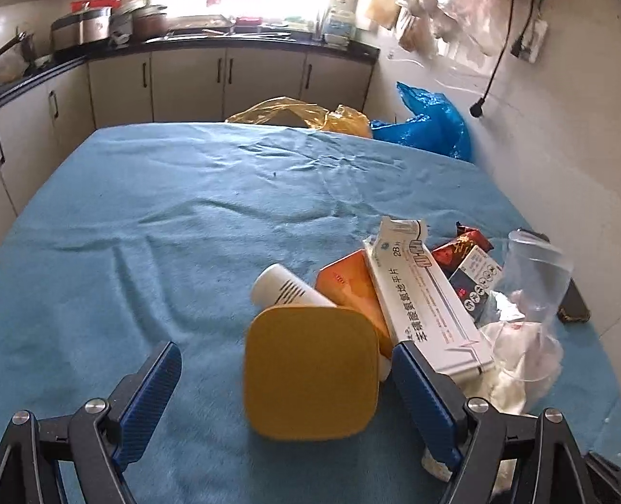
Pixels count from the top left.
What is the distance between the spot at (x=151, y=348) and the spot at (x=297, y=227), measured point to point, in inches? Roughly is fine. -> 6 in
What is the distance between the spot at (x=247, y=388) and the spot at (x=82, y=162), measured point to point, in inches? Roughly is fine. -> 14 in
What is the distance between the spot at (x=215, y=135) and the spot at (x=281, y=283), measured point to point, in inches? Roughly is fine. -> 12 in
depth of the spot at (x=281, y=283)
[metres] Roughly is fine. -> 0.18 m
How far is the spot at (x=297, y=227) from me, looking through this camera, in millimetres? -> 263 mm
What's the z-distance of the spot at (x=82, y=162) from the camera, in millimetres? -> 284 mm
